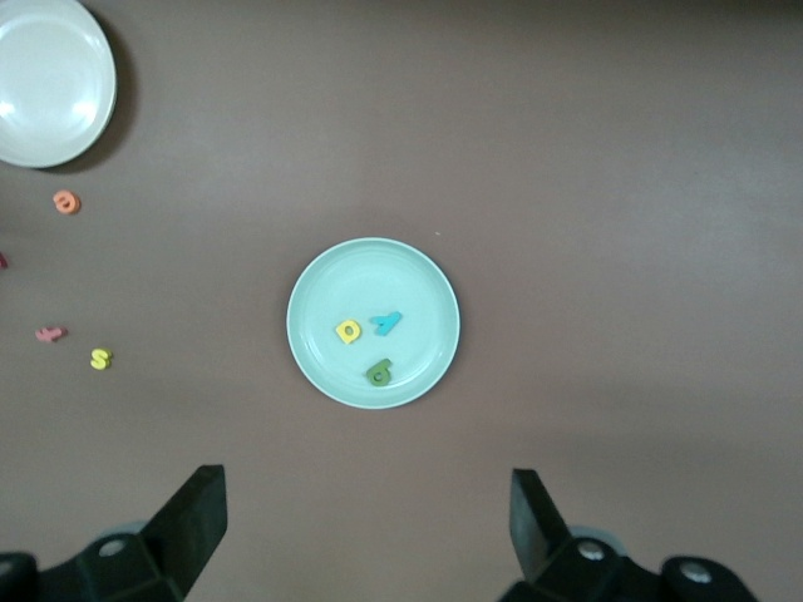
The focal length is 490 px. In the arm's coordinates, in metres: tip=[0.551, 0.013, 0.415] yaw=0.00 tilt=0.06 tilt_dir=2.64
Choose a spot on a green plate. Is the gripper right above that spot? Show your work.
Green plate: pixel (320, 270)
Going straight down, the gripper lands at: (411, 323)
Error right in the picture ≈ -0.104 m
Error up in the picture ≈ 0.065 m
Picture right, in the arm's axes = (cos(yaw), sin(yaw)) = (cos(0.00), sin(0.00)) = (1.000, 0.000)
Picture up, in the arm's axes = (-sin(yaw), cos(yaw)) = (0.000, 1.000)
Move = error right × picture right + error up × picture up = -0.104 × (1.000, 0.000) + 0.065 × (0.000, 1.000) = (-0.104, 0.065) m
Target = tip + move = (0.551, 0.013) + (-0.104, 0.065) = (0.447, 0.078) m
Distance to move = √((-0.104)² + 0.065²) = 0.123 m
Lined up (within 0.02 m)? 0.123 ≥ 0.02, so no
